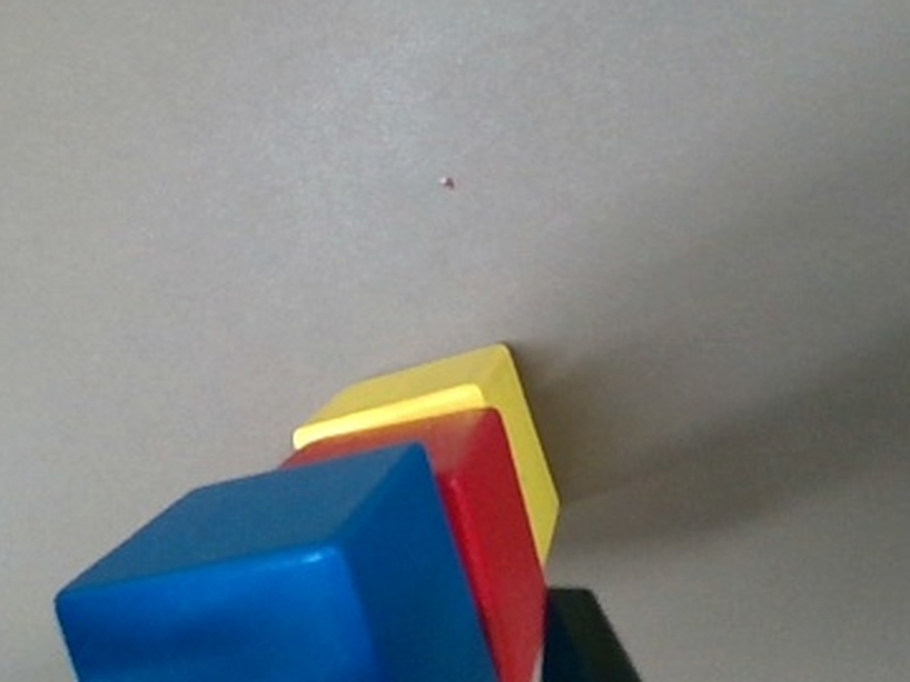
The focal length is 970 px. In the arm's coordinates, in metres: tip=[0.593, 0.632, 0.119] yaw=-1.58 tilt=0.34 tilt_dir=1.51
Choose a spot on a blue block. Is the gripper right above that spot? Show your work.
Blue block: pixel (277, 648)
Spot straight below the gripper: (273, 615)
Error right in the picture ≈ 0.010 m
Error up in the picture ≈ 0.007 m (measured parallel to the ground, though from here the point appears below the landing spot)
Picture right, in the arm's axes = (cos(yaw), sin(yaw)) = (cos(-1.58), sin(-1.58)) = (-0.009, -1.000)
Picture up, in the arm's axes = (-sin(yaw), cos(yaw)) = (1.000, -0.009)
Move = error right · picture right + error up · picture up = 0.010 · (-0.009, -1.000) + 0.007 · (1.000, -0.009) = (0.007, -0.010) m
Goal = tip + move = (0.593, 0.632) + (0.007, -0.010) = (0.600, 0.622) m
Length of the move = √(0.007² + (-0.010)²) = 0.012 m
Lined up (within 0.02 m)? 0.012 < 0.02, so yes
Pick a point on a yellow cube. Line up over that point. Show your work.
Yellow cube: pixel (467, 382)
Spot straight below the gripper: (273, 615)
Error right in the picture ≈ 0.016 m
Error up in the picture ≈ 0.023 m
Picture right, in the arm's axes = (cos(yaw), sin(yaw)) = (cos(-1.58), sin(-1.58)) = (-0.009, -1.000)
Picture up, in the arm's axes = (-sin(yaw), cos(yaw)) = (1.000, -0.009)
Move = error right · picture right + error up · picture up = 0.016 · (-0.009, -1.000) + 0.023 · (1.000, -0.009) = (0.023, -0.016) m
Goal = tip + move = (0.593, 0.632) + (0.023, -0.016) = (0.616, 0.616) m
Length of the move = √(0.023² + (-0.016)²) = 0.028 m
Lined up before moving (within 0.02 m)? 0.028 ≥ 0.02, so no
